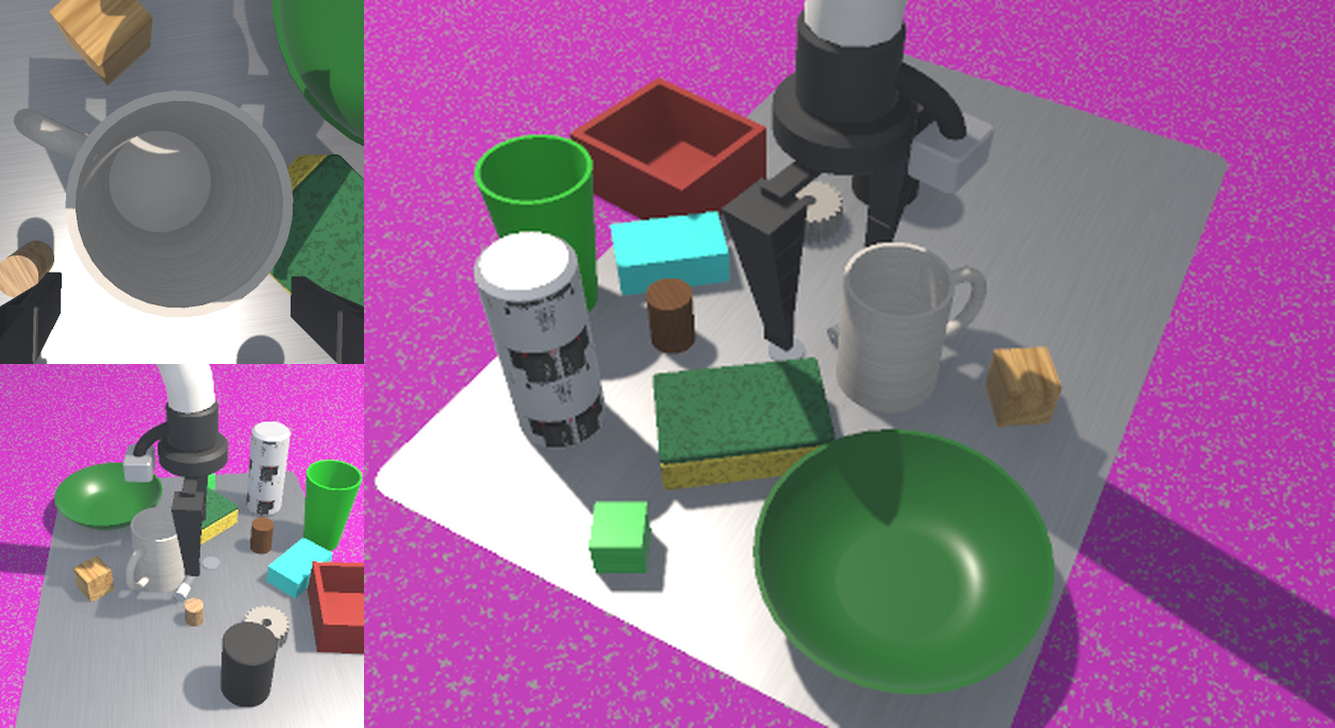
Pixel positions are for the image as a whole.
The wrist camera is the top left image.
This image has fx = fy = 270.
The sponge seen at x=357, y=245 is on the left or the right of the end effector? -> Right, judging by the image.
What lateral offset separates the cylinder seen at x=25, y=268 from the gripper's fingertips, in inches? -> It's 3 inches left.
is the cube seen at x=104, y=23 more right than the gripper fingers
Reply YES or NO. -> NO
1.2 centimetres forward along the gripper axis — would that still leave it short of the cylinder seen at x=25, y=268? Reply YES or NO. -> YES
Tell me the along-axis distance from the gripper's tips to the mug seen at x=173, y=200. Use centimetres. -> That'd be 5 centimetres.
